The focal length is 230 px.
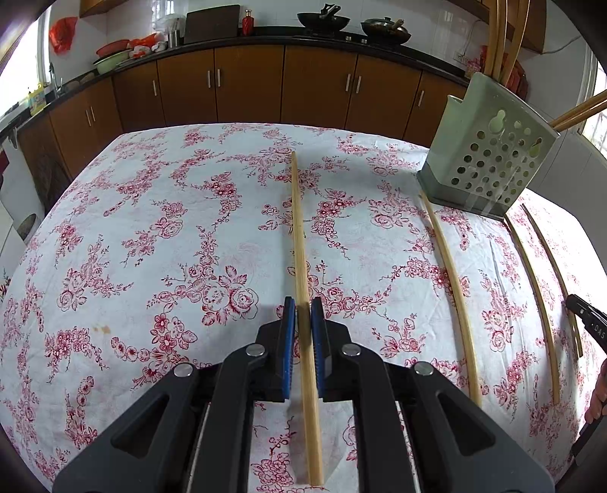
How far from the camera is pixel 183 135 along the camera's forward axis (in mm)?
258

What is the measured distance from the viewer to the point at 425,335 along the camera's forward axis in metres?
0.124

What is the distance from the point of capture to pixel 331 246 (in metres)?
0.162

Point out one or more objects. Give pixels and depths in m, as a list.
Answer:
- pale green perforated utensil holder (489, 152): 0.155 m
- floral tablecloth (152, 228): 0.157 m
- long bamboo chopstick (298, 228): 0.165 m

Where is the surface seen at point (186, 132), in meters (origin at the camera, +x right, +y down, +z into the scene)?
(-0.158, -0.156, 0.263)

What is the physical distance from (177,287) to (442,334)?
0.171 meters

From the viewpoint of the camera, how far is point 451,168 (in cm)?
18.2

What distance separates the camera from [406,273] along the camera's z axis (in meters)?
0.153

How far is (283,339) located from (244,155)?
202mm

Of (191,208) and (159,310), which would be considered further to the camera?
(191,208)

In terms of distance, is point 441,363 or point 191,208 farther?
point 191,208

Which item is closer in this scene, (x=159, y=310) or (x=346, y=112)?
(x=159, y=310)

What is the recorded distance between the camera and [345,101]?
1104mm

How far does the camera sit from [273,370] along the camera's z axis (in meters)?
0.069

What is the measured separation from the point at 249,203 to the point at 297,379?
0.134m

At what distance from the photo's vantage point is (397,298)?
0.460ft

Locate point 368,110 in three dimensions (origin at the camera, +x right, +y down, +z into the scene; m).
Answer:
(0.372, -0.774, 1.136)

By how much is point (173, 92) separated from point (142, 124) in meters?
0.350
